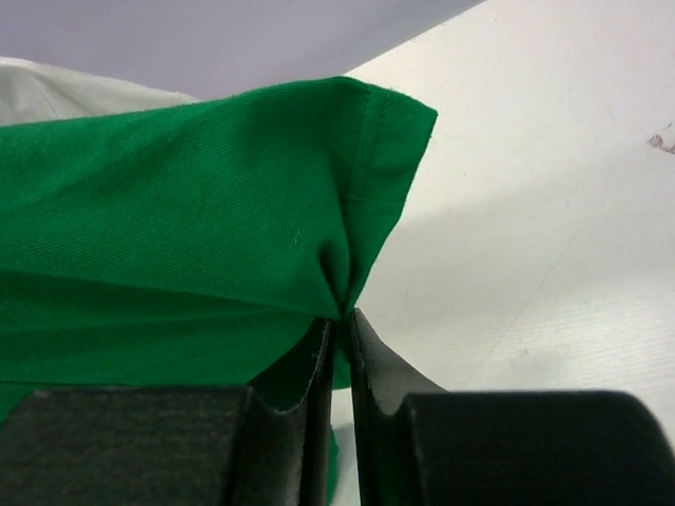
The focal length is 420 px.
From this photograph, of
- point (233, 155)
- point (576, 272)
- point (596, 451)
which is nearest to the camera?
point (596, 451)

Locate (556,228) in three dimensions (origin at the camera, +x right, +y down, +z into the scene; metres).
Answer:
(0.183, -0.027, 0.358)

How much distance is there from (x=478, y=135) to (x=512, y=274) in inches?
6.12

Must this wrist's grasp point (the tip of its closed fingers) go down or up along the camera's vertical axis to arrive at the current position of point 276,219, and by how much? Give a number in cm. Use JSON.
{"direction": "up", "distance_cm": 2.8}

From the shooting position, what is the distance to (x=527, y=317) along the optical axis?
345 mm

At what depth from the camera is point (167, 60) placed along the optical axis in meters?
0.557

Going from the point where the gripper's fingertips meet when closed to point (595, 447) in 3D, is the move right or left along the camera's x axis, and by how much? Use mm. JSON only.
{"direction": "right", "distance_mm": 20}

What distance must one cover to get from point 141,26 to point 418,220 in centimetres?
42.3

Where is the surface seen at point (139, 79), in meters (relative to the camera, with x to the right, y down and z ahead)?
(-0.291, -0.254, 0.579)

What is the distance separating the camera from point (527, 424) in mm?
33

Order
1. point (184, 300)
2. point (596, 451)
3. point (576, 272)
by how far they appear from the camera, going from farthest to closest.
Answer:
1. point (576, 272)
2. point (184, 300)
3. point (596, 451)

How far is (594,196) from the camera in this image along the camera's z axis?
35.1 cm

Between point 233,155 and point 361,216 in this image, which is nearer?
point 233,155

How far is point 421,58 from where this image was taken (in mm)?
501

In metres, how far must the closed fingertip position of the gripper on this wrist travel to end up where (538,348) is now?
0.247

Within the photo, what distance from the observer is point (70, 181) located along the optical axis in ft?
0.336

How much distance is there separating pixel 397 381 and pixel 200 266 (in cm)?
5.7

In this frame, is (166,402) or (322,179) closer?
(166,402)

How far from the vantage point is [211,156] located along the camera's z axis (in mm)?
101

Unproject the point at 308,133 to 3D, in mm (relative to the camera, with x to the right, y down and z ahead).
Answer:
(-10, -34, 110)

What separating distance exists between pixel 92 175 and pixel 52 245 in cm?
2.0

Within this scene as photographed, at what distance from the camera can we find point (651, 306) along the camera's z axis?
0.306 m

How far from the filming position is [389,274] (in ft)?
1.388

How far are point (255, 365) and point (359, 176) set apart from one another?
0.080 meters

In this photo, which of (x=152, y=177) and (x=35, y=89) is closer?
(x=152, y=177)

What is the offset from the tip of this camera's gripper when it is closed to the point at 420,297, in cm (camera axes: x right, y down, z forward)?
(7.3, 1.9, 24.9)
